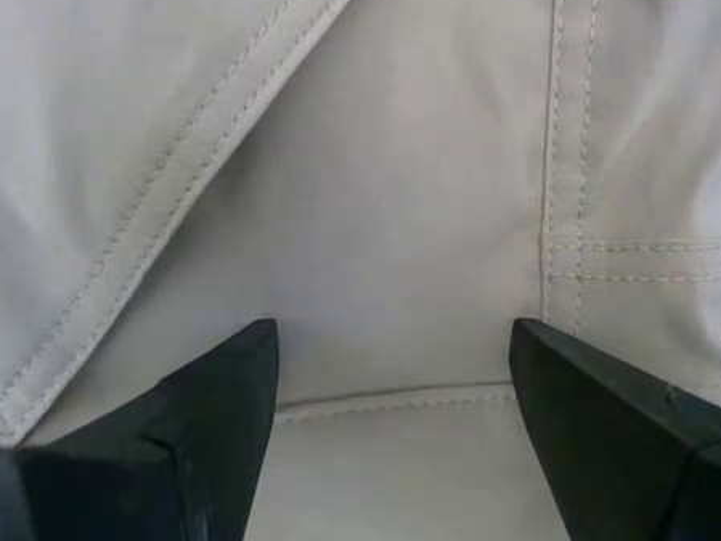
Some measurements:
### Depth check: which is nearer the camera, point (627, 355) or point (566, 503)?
point (566, 503)

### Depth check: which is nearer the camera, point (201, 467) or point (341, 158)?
point (201, 467)

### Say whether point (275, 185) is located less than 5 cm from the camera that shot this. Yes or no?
No

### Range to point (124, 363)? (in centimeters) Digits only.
11.4

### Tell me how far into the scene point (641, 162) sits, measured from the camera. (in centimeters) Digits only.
10.7

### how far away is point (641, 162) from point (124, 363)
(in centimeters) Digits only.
11.8

